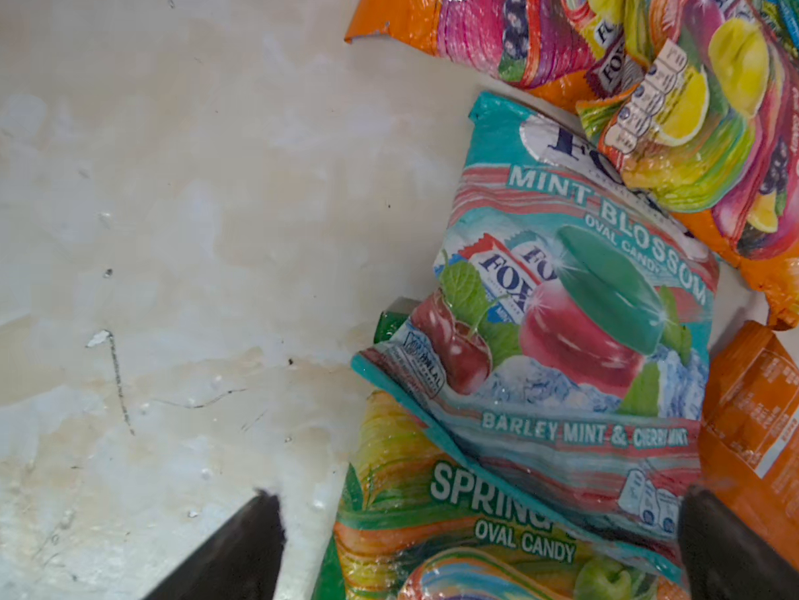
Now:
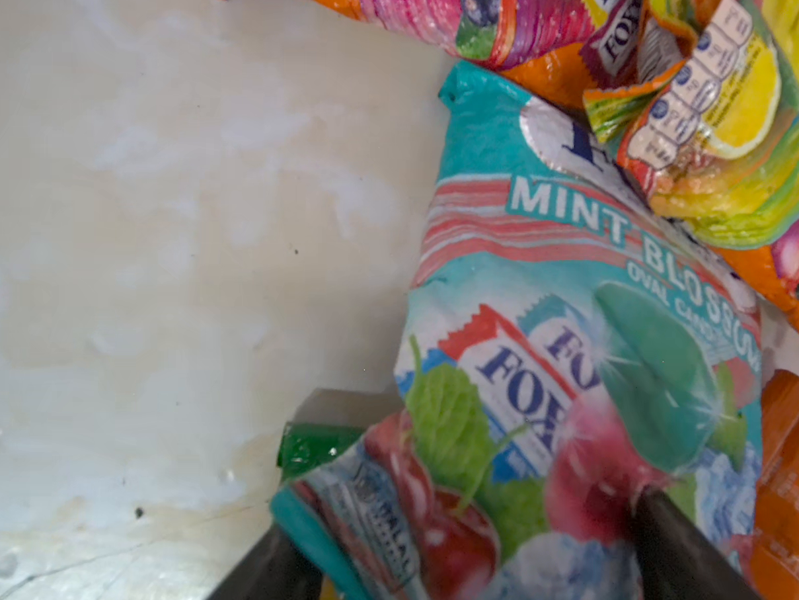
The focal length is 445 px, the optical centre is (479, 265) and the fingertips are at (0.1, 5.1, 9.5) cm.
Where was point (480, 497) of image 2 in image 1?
[480, 329]
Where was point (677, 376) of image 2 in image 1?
[619, 283]
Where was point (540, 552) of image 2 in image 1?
[516, 365]
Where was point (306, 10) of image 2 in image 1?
[402, 50]
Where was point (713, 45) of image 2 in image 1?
[659, 72]
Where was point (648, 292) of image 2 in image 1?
[599, 234]
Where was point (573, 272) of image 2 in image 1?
[545, 219]
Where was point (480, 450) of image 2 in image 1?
[480, 304]
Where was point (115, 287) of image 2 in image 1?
[282, 221]
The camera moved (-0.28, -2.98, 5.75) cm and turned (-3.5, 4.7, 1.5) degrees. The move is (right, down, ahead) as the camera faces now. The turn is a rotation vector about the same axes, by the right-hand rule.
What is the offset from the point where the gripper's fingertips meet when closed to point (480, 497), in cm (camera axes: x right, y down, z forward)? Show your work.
In image 1: (480, 329)
Lens distortion: small
With the camera's turn undone = (480, 329) rotated by (3.5, -4.7, -1.5) degrees = (445, 302)
Parallax in y = 302 - 497 = -195 px
Pixels from centre = 302 - 265 = 37 px
Depth = (focal length * move down - pixels from centre * move ahead) / parallax = (445 * (-2.98) - 37 * 5.75) / (-195) = (-1326.1 - 212.75) / (-195) = -1538.85 / (-195) = 7.9 cm
Right of the camera ≈ 0.0 cm
Down from the camera ≈ 3.9 cm
From the fingertips = (right, down, depth) - fingertips = (0.0, 3.9, 7.9) - (0.1, 5.1, 9.5) = (-0.1, -1.2, -1.6) cm
If I closed now, would that point be between the fingertips? no
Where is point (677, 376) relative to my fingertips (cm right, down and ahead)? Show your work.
In image 1: (619, 283)
Lens distortion: small
With the camera's turn undone = (619, 283) rotated by (3.5, -4.7, -1.5) degrees = (580, 253)
Parallax in y = 253 - 376 = -123 px
Pixels from centre = 253 - 265 = -12 px
Depth = (focal length * move down - pixels from centre * move ahead) / parallax = (445 * (-2.98) - (-12) * 5.75) / (-123) = (-1326.1 - (-69)) / (-123) = -1257.1 / (-123) = 10.2 cm
Right of the camera ≈ 4.6 cm
Down from the camera ≈ 2.4 cm
From the fingertips = (right, down, depth) - fingertips = (4.6, 2.4, 10.2) - (0.1, 5.1, 9.5) = (4.5, -2.7, 0.7) cm
If I closed now, would that point be between the fingertips? no
